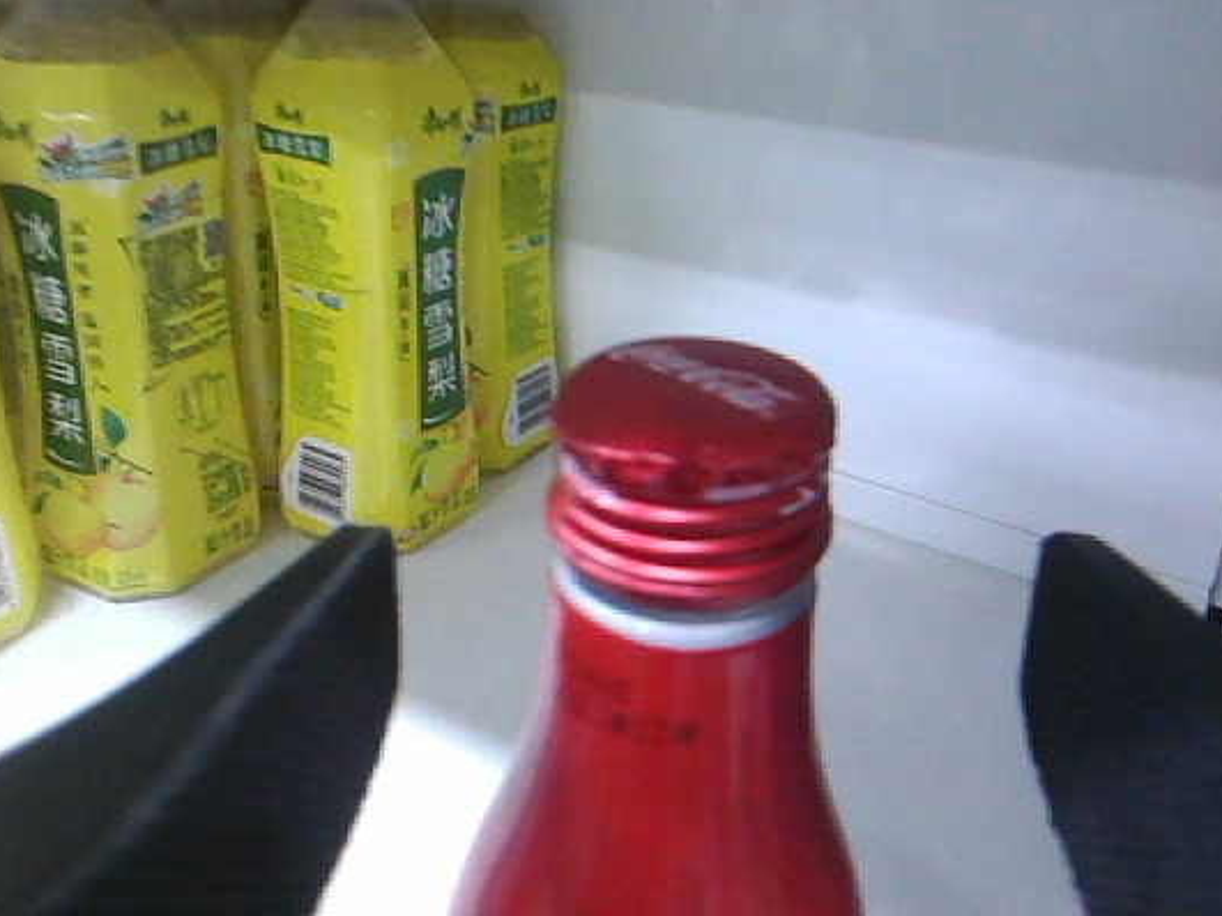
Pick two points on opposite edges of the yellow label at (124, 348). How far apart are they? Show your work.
Physical span: about 16.6 cm
Edge pixels: (96, 66), (149, 592)
Span in pixels = sqrt((149 - 96)^2 + (592 - 66)^2) = 529 px
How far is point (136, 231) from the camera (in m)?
0.333
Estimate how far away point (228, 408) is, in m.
0.379
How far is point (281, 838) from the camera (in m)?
0.080
